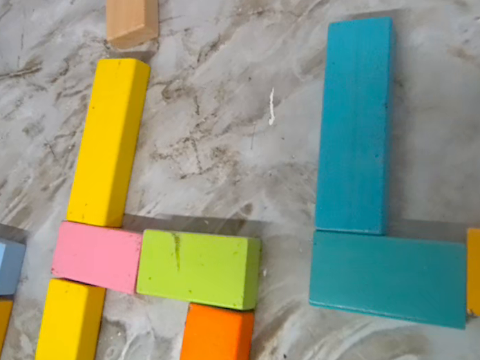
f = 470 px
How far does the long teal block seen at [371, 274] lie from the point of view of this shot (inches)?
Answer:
about 7.3 in
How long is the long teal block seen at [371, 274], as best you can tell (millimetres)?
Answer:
about 58 mm
